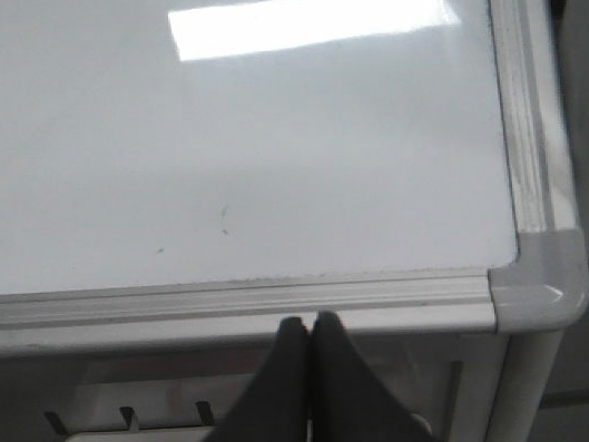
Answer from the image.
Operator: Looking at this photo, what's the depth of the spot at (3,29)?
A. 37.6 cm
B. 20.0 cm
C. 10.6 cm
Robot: B
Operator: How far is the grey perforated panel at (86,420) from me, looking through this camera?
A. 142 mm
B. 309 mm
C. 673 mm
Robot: B
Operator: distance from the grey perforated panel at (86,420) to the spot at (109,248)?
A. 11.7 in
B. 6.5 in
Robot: B
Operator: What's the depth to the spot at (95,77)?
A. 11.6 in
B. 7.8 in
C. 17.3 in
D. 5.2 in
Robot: B
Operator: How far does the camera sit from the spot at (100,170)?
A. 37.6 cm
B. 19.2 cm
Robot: B
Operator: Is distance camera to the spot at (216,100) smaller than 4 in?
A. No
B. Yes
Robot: A
